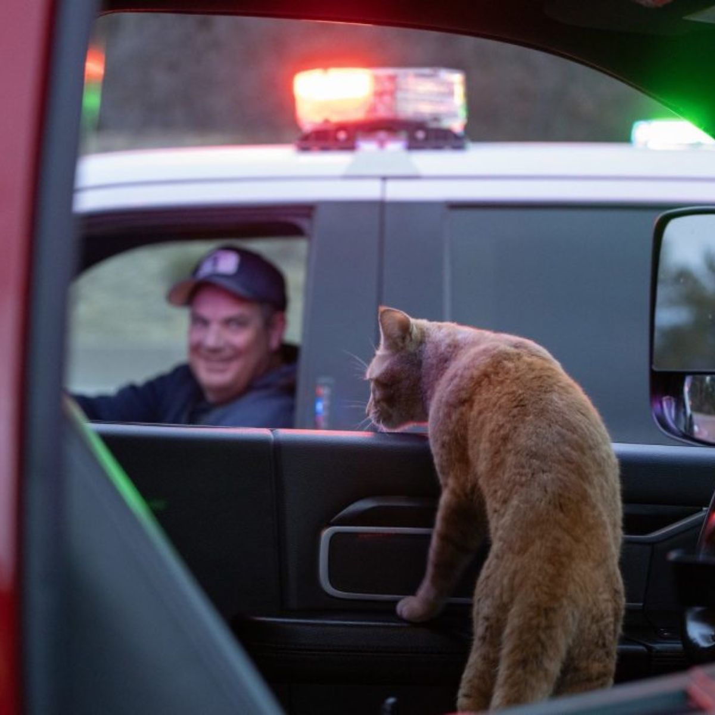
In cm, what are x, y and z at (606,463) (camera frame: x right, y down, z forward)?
(41, 18, 213)

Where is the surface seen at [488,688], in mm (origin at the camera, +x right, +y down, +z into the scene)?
(218, 549, 2117)

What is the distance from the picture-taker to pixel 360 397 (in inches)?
141

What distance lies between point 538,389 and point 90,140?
1152mm

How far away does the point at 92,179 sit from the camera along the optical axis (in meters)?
4.16

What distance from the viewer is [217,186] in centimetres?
405

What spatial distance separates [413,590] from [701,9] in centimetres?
138

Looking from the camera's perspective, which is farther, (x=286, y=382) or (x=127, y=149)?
(x=127, y=149)

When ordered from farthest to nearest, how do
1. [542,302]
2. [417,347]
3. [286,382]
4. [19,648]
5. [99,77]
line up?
[286,382] → [542,302] → [417,347] → [99,77] → [19,648]

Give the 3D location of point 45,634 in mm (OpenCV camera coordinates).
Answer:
(-244, 217, 1000)

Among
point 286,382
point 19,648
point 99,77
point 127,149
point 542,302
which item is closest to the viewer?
point 19,648

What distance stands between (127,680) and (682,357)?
199cm

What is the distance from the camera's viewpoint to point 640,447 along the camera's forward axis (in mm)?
2873

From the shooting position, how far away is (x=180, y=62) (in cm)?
1353

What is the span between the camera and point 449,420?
238 centimetres

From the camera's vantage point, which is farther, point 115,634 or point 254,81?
point 254,81

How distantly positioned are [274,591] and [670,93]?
4.39ft

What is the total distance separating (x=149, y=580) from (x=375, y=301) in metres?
2.73

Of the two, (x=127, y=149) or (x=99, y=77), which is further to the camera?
(x=127, y=149)

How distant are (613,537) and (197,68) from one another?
39.6 feet

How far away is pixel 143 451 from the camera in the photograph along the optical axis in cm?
270

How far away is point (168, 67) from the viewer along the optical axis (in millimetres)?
13555

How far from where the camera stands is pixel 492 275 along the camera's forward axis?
12.6 feet
